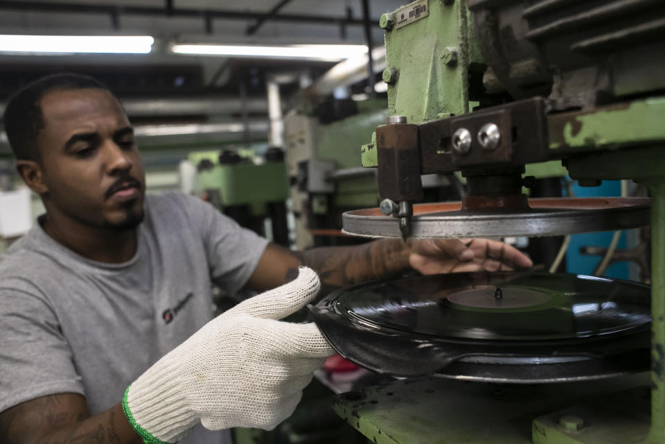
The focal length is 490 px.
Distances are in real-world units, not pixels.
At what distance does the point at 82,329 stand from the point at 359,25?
14.8 ft

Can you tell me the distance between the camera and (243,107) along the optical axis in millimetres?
4449

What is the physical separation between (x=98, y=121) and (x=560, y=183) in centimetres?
138

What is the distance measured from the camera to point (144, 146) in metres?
4.70

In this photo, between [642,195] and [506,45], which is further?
[642,195]

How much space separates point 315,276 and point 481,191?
0.33 m

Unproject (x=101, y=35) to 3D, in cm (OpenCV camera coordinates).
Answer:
(-134, -108, 282)

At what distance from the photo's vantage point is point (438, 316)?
76cm

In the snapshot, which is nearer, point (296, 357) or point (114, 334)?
point (296, 357)

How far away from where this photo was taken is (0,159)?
4.62 m

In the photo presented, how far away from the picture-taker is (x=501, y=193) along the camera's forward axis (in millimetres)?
676

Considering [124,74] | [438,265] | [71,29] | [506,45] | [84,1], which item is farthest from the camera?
[124,74]

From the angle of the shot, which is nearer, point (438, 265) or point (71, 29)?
point (438, 265)

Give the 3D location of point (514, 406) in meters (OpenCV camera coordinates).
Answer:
(0.25, 0.25, 0.68)

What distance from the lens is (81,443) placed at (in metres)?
0.84

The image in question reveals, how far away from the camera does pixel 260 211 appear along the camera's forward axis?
3070mm

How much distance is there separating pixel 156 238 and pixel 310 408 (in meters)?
1.01

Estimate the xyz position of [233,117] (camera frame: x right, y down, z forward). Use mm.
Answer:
(-1195, -1253, 5863)

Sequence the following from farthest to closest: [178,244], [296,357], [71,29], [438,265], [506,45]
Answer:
[71,29] → [178,244] → [438,265] → [296,357] → [506,45]

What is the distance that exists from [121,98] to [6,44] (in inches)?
78.0

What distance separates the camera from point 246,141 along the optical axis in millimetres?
4652

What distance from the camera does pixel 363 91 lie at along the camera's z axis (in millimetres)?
4387

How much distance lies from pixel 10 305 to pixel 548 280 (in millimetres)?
1115
